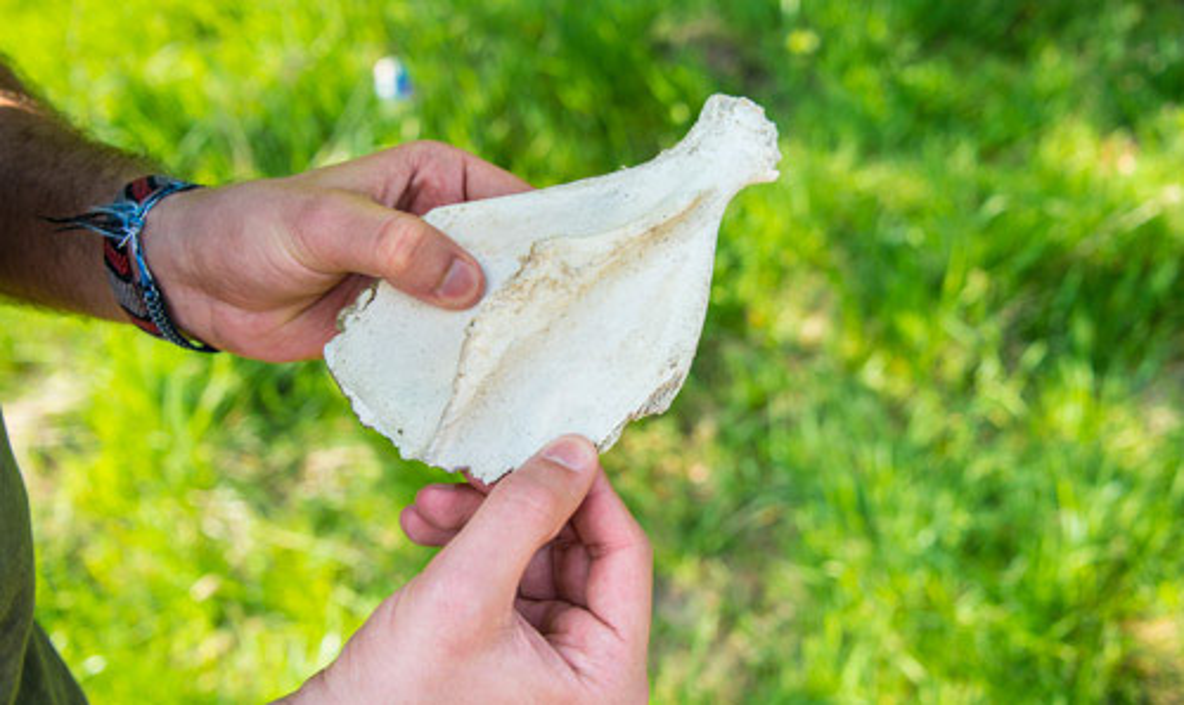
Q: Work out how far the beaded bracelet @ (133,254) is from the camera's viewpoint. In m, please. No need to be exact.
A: 0.54 m
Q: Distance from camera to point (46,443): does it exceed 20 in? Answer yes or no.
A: yes
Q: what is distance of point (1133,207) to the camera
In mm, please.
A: 727 mm
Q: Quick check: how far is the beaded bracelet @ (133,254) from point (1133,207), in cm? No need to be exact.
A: 48 cm
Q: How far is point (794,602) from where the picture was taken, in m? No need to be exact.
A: 0.66 m
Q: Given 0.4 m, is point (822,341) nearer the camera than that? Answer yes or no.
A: no
